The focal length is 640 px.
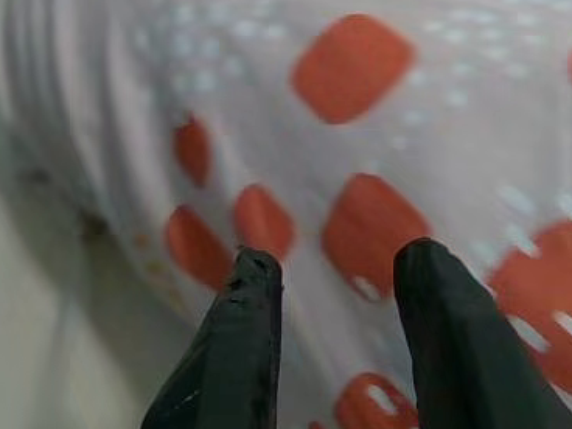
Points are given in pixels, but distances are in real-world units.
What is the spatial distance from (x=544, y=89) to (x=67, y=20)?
187 millimetres

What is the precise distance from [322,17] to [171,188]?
80mm

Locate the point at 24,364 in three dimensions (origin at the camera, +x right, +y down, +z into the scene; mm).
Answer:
(-114, 65, 273)

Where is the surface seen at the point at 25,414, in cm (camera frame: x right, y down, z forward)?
(-10.9, 8.3, 26.2)

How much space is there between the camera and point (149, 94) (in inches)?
8.50

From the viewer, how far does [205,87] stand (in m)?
0.195

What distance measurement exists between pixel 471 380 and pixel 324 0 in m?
0.134

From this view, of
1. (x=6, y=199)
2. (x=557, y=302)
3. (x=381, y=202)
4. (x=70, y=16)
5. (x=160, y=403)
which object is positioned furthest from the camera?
(x=6, y=199)

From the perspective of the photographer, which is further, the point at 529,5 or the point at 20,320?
the point at 20,320

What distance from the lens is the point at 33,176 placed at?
32.6 centimetres

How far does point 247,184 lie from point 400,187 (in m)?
0.052

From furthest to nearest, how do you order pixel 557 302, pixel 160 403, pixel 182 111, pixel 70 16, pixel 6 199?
pixel 6 199
pixel 70 16
pixel 182 111
pixel 557 302
pixel 160 403

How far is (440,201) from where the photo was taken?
0.492 feet

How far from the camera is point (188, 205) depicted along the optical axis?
21.5 centimetres

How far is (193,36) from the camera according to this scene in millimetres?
198

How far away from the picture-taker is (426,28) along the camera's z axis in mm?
166

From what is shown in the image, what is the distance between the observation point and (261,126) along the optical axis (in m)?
0.185

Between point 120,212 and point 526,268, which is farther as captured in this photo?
point 120,212

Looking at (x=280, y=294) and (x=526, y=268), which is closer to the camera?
(x=280, y=294)

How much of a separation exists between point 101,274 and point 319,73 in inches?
6.51

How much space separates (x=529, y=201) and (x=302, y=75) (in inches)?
2.78

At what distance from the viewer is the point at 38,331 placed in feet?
0.920

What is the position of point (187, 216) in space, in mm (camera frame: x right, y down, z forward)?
(-34, 1, 217)
